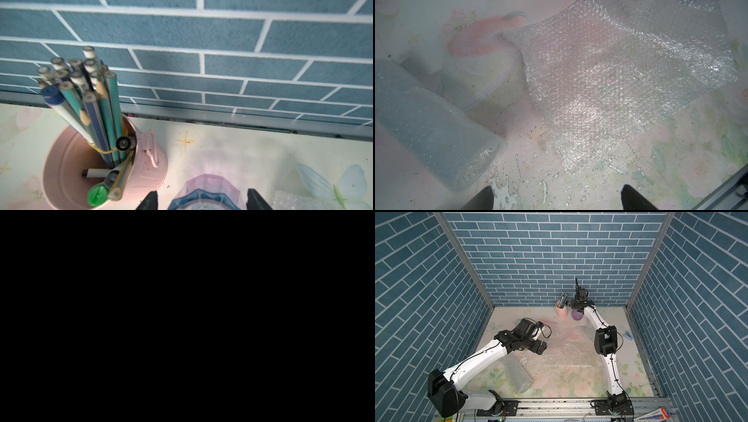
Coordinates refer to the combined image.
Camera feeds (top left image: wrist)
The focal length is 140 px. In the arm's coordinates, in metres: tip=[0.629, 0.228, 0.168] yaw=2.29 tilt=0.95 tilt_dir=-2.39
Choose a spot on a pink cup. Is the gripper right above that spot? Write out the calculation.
Pink cup: at (82, 181)
Spot straight below the gripper: (202, 195)
Gap right in the picture ≈ -0.140 m
Gap up in the picture ≈ 0.013 m
Picture right, in the arm's axes = (cos(yaw), sin(yaw)) = (cos(2.29), sin(2.29)) = (-0.659, 0.752)
Picture up, in the arm's axes = (-sin(yaw), cos(yaw)) = (-0.752, -0.659)
Move = gap right * picture right + gap up * picture up = -0.140 * (-0.659, 0.752) + 0.013 * (-0.752, -0.659) = (0.082, -0.114) m
Goal = tip + move = (0.629, 0.228) + (0.082, -0.114) = (0.711, 0.114) m
Length of the move = sqrt(0.082^2 + (-0.114)^2) = 0.140 m
Lined up (within 0.02 m)? 0.140 >= 0.02, so no
